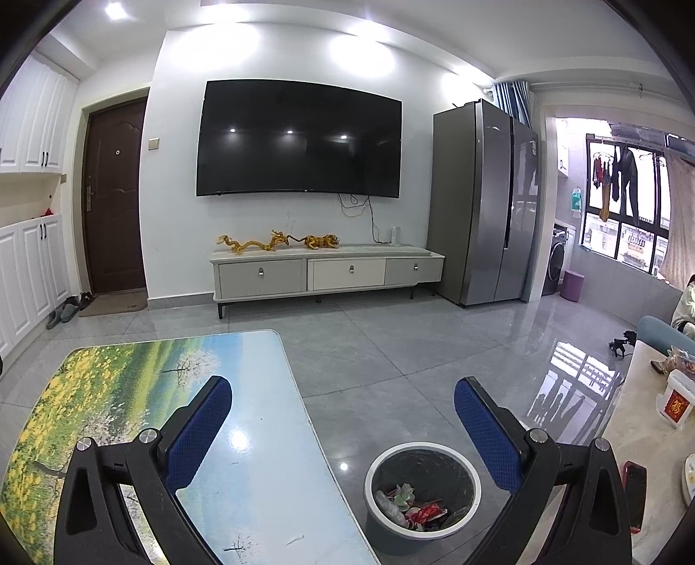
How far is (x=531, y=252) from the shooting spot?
2.20 m

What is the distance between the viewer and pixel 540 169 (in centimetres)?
185.1

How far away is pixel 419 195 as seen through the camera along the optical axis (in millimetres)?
2219

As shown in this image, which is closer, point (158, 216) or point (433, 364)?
point (433, 364)

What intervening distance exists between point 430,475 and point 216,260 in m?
1.57

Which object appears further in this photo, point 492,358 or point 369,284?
point 369,284

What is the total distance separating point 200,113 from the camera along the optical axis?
134.9 cm

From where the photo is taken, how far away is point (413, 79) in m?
1.75

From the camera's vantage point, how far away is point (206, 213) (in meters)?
1.66

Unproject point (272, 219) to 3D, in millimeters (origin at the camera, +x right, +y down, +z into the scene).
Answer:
(-521, -614, 1852)

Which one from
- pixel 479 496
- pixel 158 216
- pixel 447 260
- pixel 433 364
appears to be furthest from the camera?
pixel 447 260

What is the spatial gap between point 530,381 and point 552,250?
2.16 meters

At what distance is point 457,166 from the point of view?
6.100 ft

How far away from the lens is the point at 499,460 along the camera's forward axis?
68 mm

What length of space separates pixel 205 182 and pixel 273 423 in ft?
5.74

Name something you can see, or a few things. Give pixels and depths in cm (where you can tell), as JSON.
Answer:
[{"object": "counter", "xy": [269, 478], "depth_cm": 26.3}, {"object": "red-and-white packet", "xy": [676, 402]}, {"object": "dark phone", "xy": [635, 496]}, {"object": "trash bin", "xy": [422, 496], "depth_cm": 54.6}]

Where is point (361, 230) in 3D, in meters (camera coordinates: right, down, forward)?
(0.148, -0.598, 2.146)

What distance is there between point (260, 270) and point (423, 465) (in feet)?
4.83
